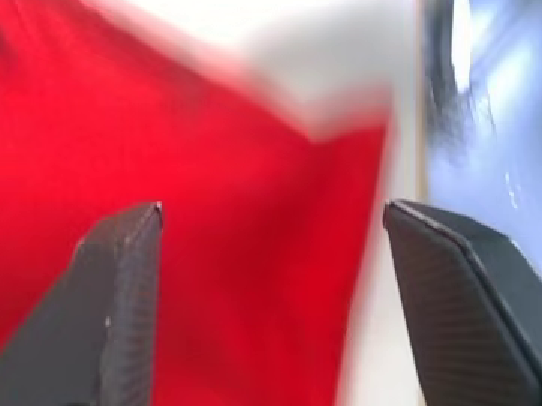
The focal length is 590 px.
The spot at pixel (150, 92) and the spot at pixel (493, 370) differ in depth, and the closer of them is the spot at pixel (493, 370).
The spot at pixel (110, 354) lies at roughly 6 cm from the camera.
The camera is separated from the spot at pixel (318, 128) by 26 cm.
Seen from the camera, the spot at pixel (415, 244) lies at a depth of 9 cm.
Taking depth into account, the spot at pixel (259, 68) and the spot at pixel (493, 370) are 22 cm apart.
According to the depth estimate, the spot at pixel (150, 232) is 9 cm from the camera.
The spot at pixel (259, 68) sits 27 cm from the camera.
